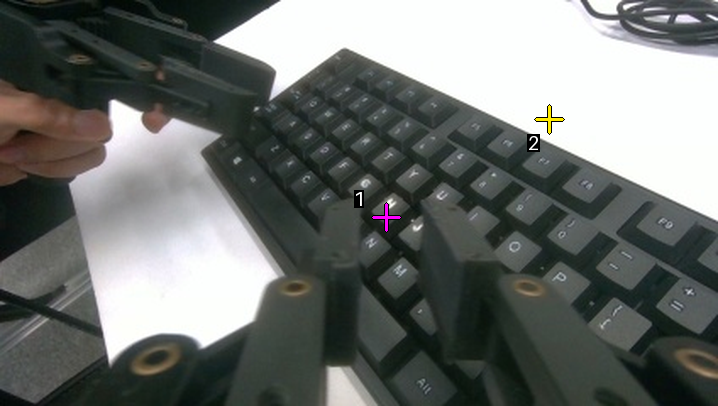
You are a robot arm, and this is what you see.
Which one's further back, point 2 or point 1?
Point 2
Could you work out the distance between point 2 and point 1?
About 10.7 cm
